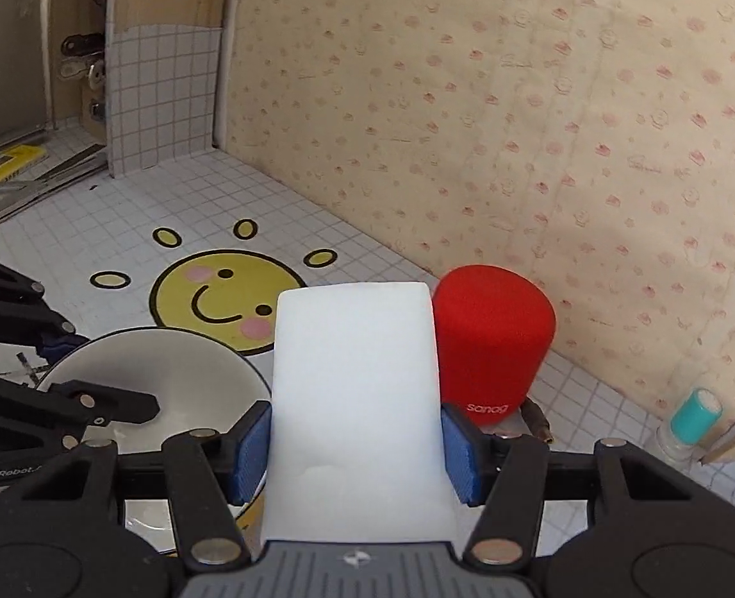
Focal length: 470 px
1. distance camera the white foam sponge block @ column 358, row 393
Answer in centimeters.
Roughly 13.8 centimeters.
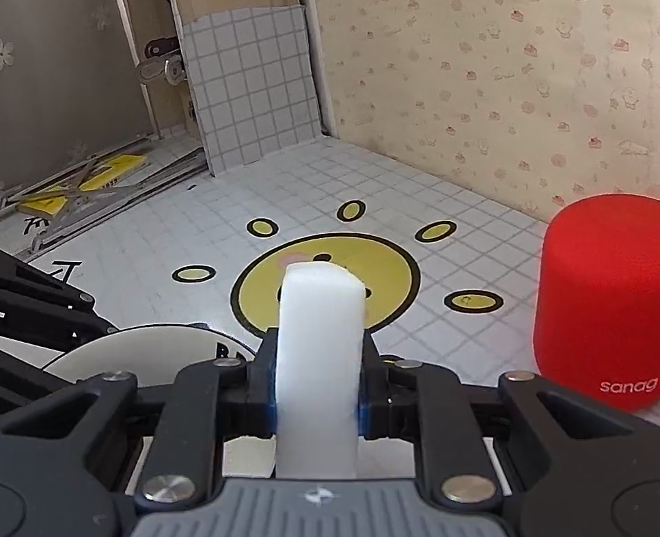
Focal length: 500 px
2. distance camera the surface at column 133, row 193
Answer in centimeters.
Roughly 48.3 centimeters.
